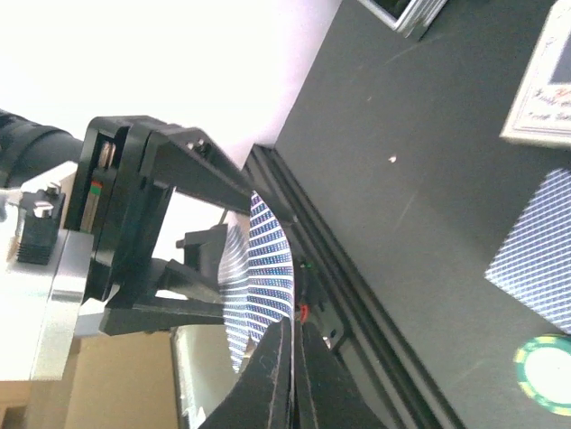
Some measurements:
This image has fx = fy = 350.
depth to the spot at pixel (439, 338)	0.28 m
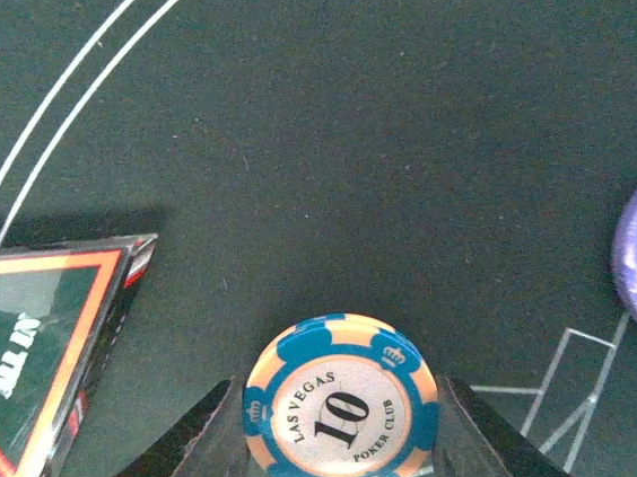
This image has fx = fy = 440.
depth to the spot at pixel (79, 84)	0.10 m
